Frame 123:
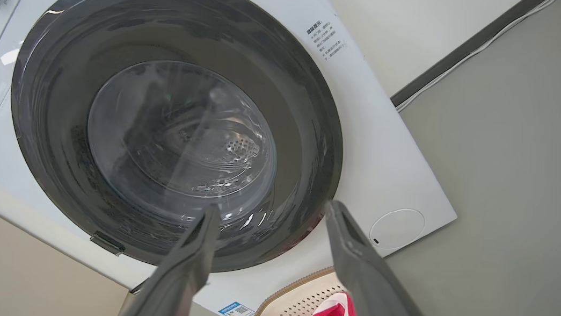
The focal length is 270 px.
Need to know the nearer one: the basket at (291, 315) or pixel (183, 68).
Pixel (183, 68)

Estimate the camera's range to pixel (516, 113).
Approx. 64.6cm

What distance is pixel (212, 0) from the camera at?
Approx. 30.0cm

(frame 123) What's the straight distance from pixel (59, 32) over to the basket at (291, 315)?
Approx. 60.3cm

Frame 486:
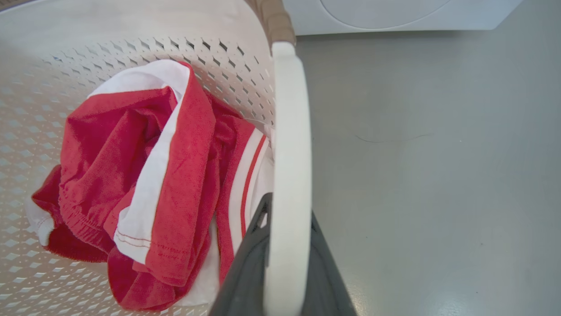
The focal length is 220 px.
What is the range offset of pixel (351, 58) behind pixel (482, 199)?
Approx. 5.0cm

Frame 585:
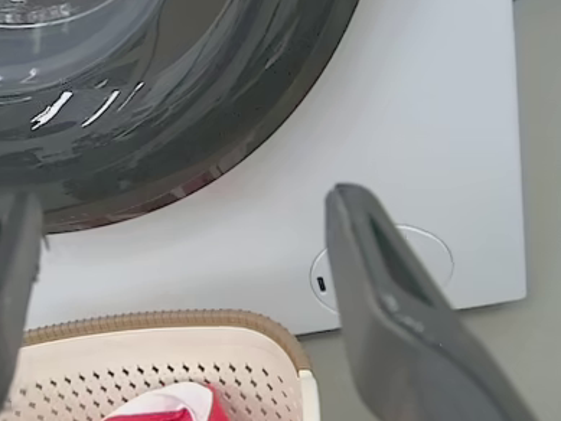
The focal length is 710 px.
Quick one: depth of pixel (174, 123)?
Approx. 43.2cm

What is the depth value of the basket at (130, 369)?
Approx. 52.8cm

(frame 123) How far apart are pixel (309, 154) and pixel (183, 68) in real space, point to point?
Approx. 21.2cm

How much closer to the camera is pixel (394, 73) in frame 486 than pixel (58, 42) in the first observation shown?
7.7cm

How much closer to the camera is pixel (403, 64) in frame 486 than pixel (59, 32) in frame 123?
7.3cm

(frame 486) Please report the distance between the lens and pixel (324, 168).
Approx. 22.4cm

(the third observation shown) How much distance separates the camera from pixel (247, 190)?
Approx. 51.5cm

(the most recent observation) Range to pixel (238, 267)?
Approx. 57.1cm

